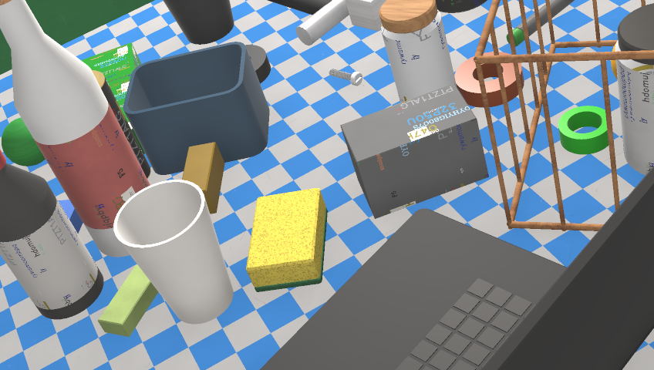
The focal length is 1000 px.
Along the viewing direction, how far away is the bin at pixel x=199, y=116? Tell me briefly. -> The range from the camera to the bin at pixel x=199, y=116 is 102.7 centimetres.
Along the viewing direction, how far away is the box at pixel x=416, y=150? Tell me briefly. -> The range from the camera to the box at pixel x=416, y=150 is 90.3 centimetres.
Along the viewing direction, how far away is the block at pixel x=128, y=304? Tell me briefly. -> The range from the camera to the block at pixel x=128, y=304 is 91.6 centimetres.
